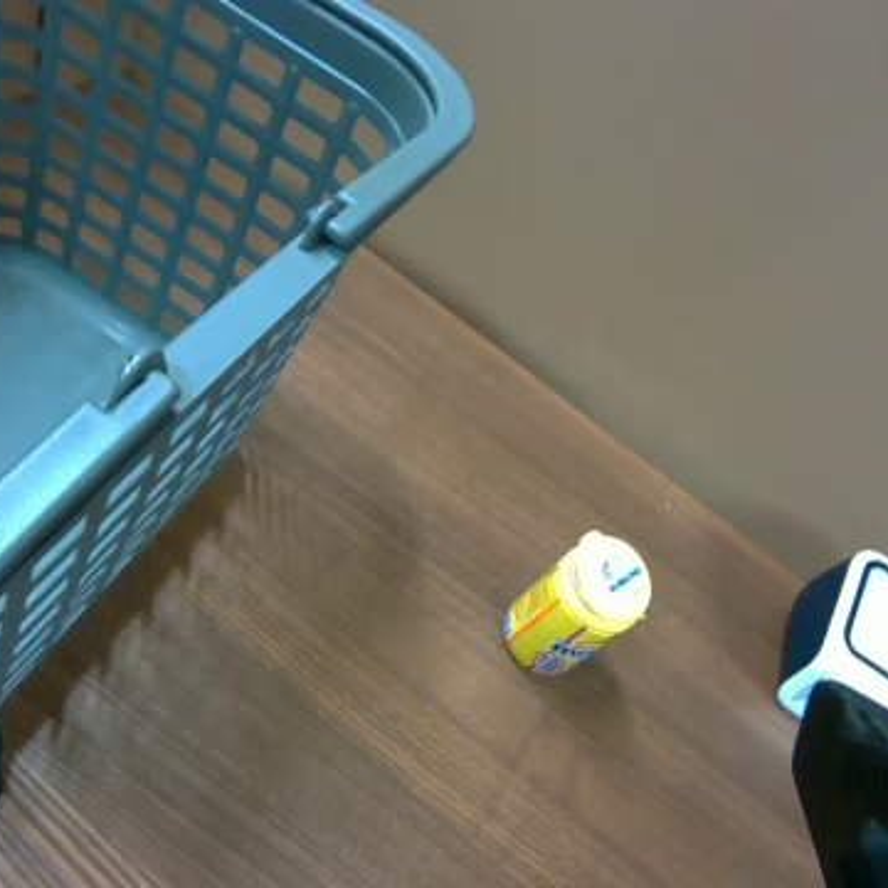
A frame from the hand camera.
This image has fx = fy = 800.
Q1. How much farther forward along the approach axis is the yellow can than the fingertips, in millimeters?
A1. 308 mm

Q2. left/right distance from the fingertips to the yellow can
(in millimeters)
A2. right 109 mm

